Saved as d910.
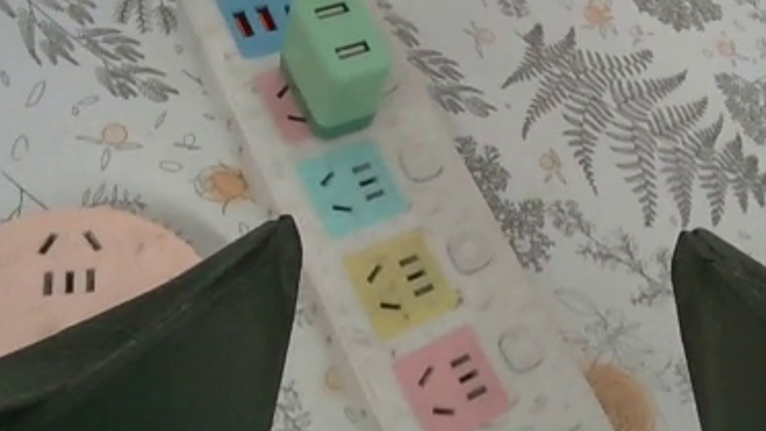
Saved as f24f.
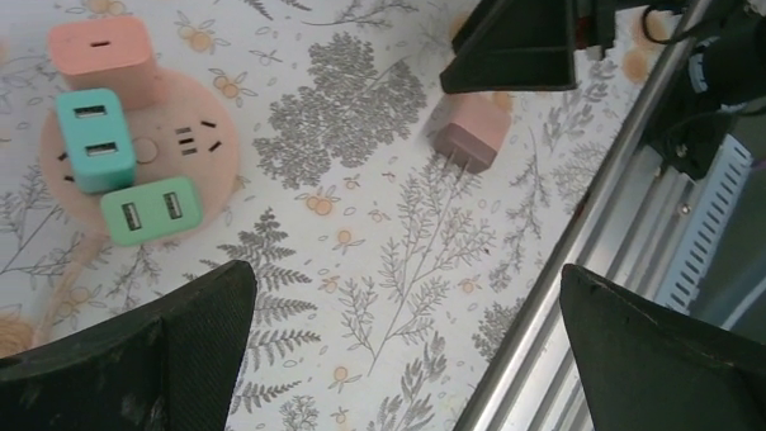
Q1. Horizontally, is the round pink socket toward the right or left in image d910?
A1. Left.

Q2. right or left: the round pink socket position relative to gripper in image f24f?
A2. Left.

